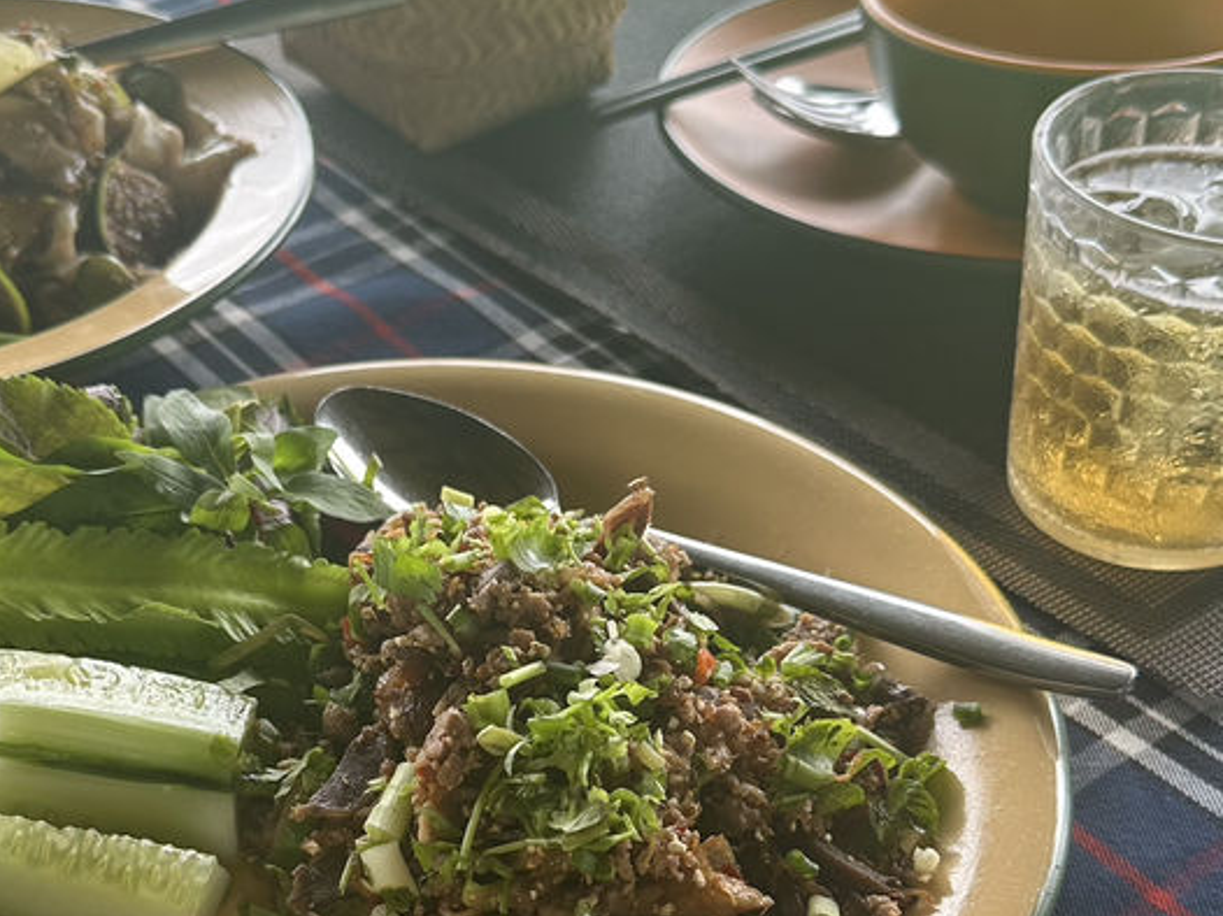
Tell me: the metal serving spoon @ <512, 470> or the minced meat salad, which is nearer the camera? the minced meat salad
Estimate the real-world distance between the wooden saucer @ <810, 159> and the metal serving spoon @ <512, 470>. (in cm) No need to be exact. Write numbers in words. nineteen centimetres
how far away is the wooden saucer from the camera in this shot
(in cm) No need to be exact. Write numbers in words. seventy-four centimetres
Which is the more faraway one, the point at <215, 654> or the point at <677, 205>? the point at <677, 205>
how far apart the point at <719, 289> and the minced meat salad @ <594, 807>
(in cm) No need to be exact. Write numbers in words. twenty-eight centimetres
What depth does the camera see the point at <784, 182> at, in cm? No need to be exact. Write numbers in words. seventy-three centimetres
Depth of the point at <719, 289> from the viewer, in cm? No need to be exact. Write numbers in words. seventy-three centimetres
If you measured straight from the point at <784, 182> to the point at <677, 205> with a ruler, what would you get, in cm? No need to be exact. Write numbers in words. five centimetres
